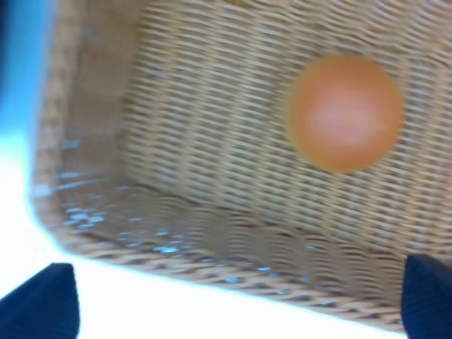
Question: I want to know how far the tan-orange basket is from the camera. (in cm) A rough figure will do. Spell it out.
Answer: twenty-seven centimetres

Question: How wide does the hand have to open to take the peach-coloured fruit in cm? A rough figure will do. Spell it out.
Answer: seven centimetres

